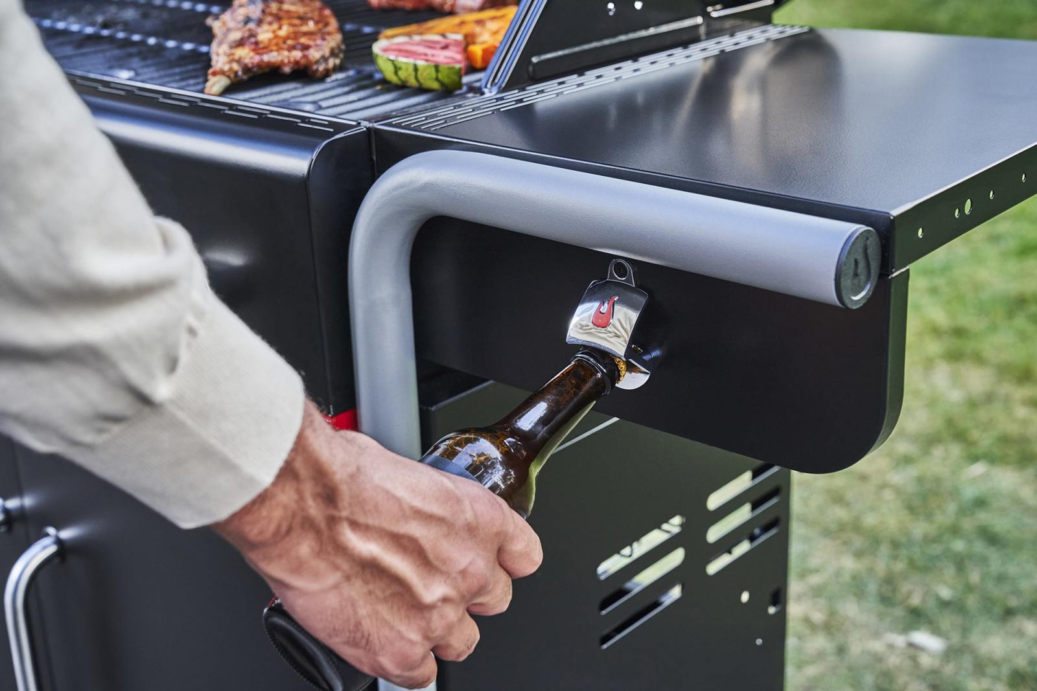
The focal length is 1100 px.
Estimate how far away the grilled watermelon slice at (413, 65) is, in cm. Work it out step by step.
Edges: (374, 62), (466, 60)
Actual size ≈ 9.8 cm
Apparent size = √((466 - 374)² + (62 - 60)²) = 92 px
Distance = focal length × actual size / apparent size = 1100 × 9.8 / 92 = 117.2 cm
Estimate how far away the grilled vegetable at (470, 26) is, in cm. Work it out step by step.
Edges: (379, 37), (515, 13)
Actual size ≈ 16.8 cm
Apparent size = √((515 - 379)² + (37 - 13)²) = 138 px
Distance = focal length × actual size / apparent size = 1100 × 16.8 / 138 = 133.9 cm
